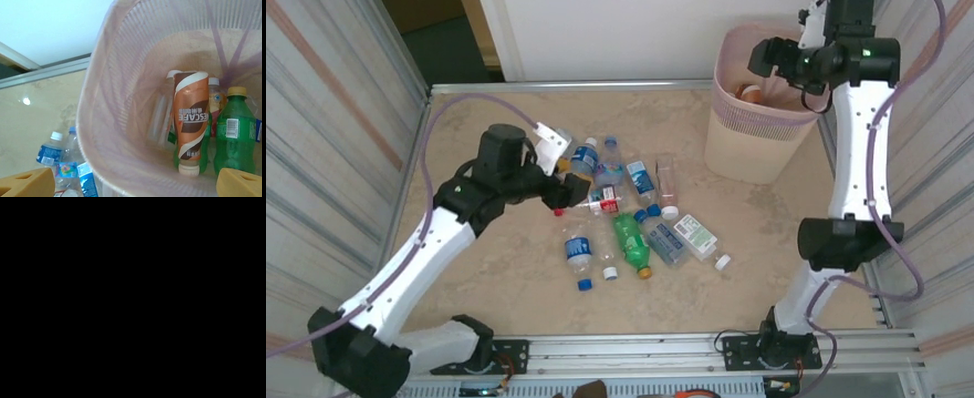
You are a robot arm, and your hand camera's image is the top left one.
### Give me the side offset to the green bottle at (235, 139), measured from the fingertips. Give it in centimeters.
16.3 cm to the right, roughly.

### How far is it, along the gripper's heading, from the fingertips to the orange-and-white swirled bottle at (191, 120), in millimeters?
About 174 mm, forward only.

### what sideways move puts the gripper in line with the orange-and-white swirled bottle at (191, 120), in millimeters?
Probably 82 mm to the right.

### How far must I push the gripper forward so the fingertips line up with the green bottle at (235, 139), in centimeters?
Approximately 18.3 cm.

